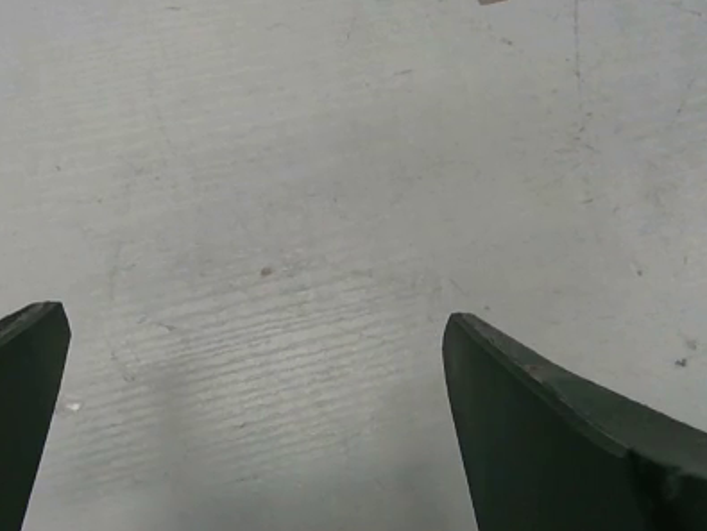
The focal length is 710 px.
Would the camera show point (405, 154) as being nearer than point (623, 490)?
No

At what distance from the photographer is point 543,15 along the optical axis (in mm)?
243

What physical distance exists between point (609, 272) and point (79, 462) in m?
0.167

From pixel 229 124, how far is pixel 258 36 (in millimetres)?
34

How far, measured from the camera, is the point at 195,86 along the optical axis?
0.753ft

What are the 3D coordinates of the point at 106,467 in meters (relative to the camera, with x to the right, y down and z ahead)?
(-0.071, 0.059, 0.198)

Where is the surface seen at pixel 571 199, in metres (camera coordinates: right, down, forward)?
(0.068, -0.021, 0.227)

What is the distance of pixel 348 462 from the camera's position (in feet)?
0.668

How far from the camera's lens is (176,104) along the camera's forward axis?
0.228m

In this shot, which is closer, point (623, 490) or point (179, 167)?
point (623, 490)

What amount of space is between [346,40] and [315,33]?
0.011m

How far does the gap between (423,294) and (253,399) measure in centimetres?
6.0

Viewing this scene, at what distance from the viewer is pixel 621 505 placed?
0.076 metres

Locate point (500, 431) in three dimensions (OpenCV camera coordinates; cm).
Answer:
(2.3, 2.6, 11.5)

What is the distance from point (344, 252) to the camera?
0.219m

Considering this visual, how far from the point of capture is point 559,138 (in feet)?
0.762

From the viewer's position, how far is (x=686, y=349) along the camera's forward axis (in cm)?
21.8

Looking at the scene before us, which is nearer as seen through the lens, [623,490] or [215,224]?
[623,490]

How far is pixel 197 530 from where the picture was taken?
0.643 feet

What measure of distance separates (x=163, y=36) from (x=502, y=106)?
0.380 feet
